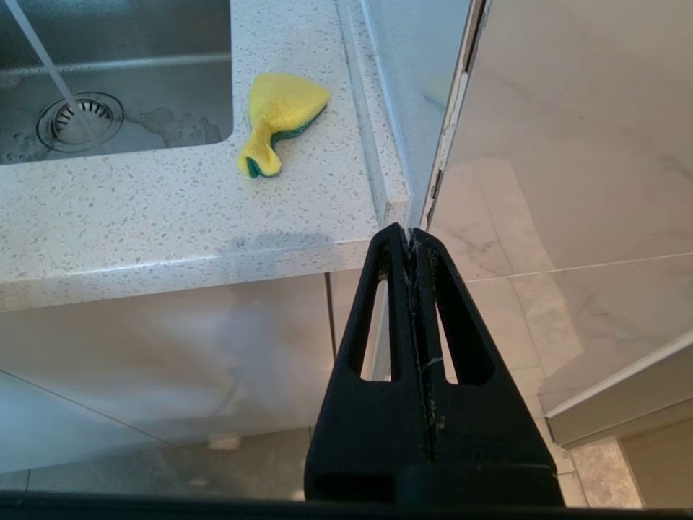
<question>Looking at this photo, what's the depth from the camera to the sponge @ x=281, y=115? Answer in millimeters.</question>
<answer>The camera is 339 mm from the sponge @ x=281, y=115.</answer>
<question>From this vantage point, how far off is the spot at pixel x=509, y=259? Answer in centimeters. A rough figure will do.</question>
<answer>I'd estimate 32 cm.</answer>
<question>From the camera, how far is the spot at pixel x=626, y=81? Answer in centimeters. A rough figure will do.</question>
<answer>Depth: 18 cm.</answer>
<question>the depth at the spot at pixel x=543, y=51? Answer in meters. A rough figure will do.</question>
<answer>Maybe 0.17 m.</answer>
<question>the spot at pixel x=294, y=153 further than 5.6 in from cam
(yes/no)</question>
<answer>Yes.</answer>
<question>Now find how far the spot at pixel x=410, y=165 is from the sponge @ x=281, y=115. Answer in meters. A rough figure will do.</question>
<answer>Roughly 0.12 m.</answer>
